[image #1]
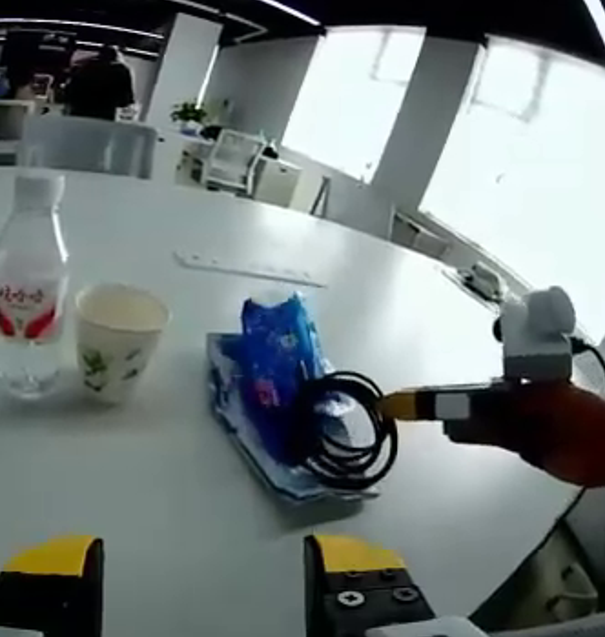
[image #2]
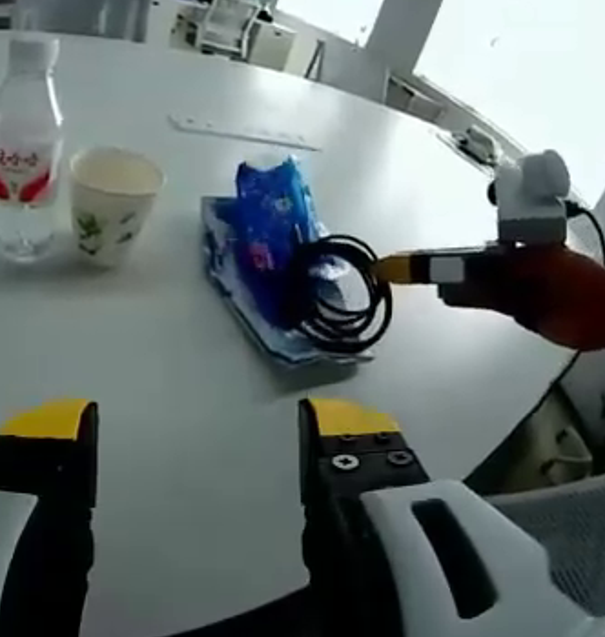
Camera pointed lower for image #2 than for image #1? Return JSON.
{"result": "yes"}
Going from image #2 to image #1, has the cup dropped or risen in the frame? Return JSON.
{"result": "dropped"}
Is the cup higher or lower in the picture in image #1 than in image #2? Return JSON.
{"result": "lower"}
